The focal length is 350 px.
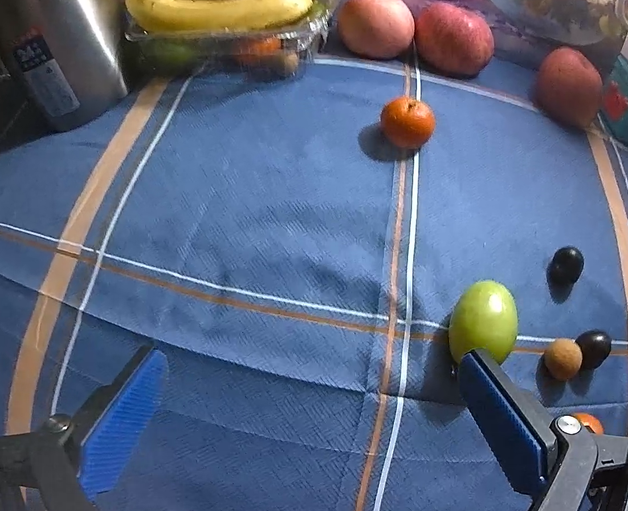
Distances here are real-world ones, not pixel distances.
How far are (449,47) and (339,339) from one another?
10.54 inches

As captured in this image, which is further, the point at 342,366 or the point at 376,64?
the point at 376,64

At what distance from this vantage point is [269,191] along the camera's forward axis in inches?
8.91

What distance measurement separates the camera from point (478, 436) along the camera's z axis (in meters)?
0.164

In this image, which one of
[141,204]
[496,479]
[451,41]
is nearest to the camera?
[496,479]

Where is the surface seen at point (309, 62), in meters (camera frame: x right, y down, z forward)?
(-0.004, -0.176, 0.284)

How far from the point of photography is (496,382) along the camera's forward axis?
88 millimetres

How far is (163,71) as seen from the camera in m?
0.277

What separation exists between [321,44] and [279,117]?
0.094 m

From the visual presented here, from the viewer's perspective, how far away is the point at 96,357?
17.7cm

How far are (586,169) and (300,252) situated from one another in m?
0.275

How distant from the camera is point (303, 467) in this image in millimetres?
159

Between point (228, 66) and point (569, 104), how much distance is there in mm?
323

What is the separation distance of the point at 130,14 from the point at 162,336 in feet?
0.913

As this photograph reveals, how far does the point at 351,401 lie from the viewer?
174 mm

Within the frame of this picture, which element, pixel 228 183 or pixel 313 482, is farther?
pixel 228 183

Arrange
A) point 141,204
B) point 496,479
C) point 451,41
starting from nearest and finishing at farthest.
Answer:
1. point 496,479
2. point 141,204
3. point 451,41

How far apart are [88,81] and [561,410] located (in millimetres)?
441

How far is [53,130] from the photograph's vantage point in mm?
255

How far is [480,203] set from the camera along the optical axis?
22.7 cm

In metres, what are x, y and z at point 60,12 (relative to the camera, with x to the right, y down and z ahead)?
(-0.197, -0.187, 0.167)

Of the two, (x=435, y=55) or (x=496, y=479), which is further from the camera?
(x=435, y=55)

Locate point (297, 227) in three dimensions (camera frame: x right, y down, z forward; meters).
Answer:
(-0.010, -0.017, 0.216)
